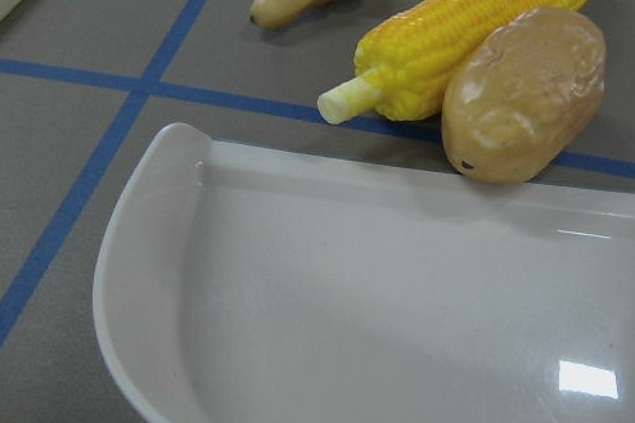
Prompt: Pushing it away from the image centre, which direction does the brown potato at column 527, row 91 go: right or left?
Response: Right

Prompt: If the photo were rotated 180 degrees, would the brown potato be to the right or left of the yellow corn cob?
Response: Left

